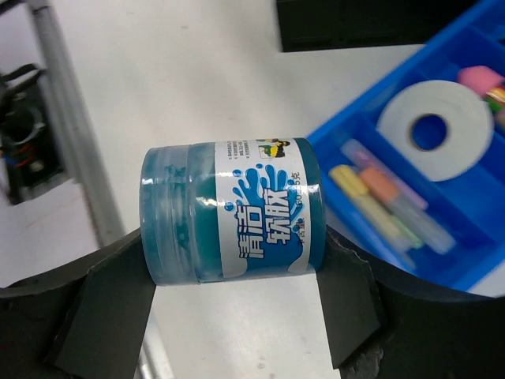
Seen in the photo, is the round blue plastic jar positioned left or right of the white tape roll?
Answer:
left
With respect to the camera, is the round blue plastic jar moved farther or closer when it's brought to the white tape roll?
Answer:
farther
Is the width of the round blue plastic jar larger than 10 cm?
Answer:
no
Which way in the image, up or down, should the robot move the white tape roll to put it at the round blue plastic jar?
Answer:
down
